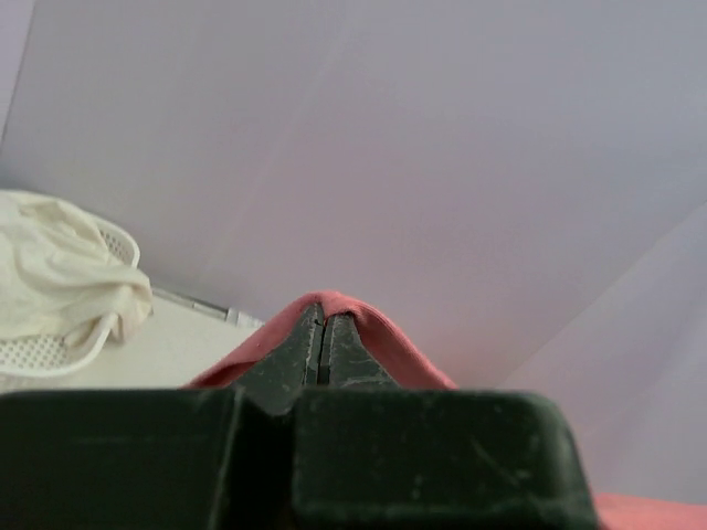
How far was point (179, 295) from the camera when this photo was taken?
89.8 centimetres

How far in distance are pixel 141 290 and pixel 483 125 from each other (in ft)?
2.122

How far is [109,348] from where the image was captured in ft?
2.252

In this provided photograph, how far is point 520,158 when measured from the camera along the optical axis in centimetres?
81.2

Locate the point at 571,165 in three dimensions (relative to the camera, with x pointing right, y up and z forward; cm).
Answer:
(43.8, 20.1, 83.2)

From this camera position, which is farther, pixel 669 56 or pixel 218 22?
pixel 669 56

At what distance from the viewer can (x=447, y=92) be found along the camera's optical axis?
0.728 metres

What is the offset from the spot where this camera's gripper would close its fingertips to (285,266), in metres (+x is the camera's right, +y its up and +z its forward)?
(-0.117, 0.022, 0.745)

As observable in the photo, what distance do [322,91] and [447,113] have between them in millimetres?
221

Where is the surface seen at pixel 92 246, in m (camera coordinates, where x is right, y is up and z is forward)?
(-0.426, 0.038, 0.725)

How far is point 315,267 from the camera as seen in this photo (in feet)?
2.962

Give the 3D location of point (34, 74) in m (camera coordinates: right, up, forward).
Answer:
(-0.460, 0.288, 0.635)

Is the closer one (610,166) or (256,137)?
(256,137)

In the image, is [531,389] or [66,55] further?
[531,389]

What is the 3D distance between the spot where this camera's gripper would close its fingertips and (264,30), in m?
0.630

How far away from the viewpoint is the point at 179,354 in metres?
0.755

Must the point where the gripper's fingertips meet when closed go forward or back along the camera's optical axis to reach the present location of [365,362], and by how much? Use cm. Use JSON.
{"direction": "back", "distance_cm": 5.4}

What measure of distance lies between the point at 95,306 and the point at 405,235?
56.5 cm

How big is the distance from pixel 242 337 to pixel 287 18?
0.579 m

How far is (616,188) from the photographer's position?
873mm

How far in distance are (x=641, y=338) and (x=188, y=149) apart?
0.981 m

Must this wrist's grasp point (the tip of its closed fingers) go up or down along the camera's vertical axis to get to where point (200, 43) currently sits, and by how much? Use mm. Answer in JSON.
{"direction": "up", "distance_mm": 354}

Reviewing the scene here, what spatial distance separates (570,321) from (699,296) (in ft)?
0.906

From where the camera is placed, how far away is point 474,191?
842 millimetres

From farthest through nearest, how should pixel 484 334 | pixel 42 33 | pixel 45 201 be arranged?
pixel 484 334 → pixel 45 201 → pixel 42 33

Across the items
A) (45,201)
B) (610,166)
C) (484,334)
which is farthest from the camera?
(484,334)

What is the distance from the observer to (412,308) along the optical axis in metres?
0.998
